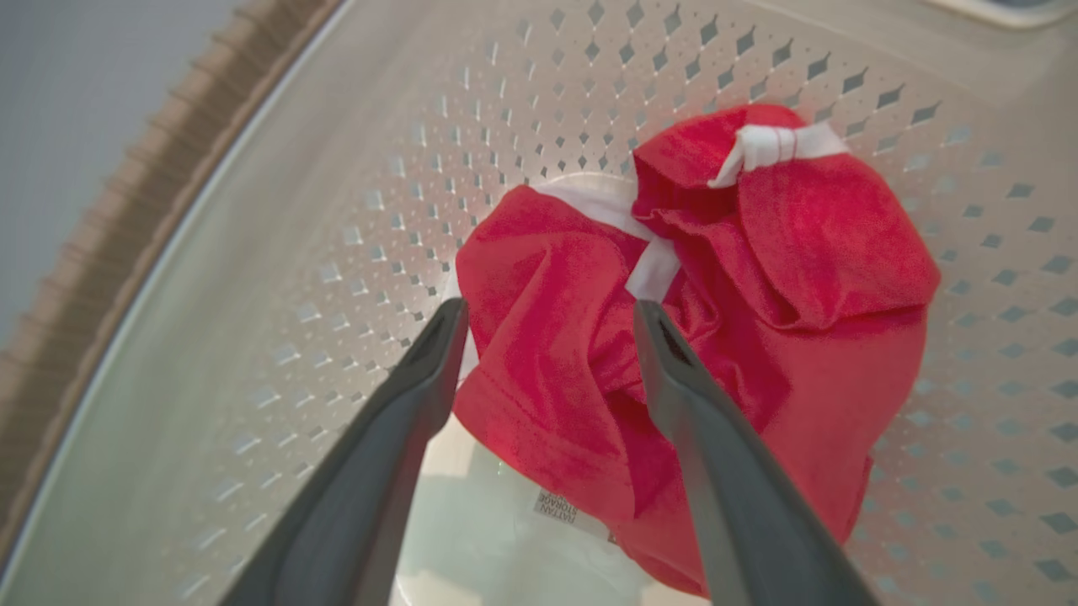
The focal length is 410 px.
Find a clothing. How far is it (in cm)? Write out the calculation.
Position in the image: (758, 279)
Opposite edges: (570, 502), (841, 150)
Size in pixels = √((841 - 570)² + (502 - 150)²) = 444 px
True size ≈ 16.7 cm
Depth = focal length · true size / size in pixels = 410 · 16.7 / 444 = 15.4 cm
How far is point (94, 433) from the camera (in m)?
0.205
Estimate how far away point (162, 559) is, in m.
0.191
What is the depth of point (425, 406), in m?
0.076
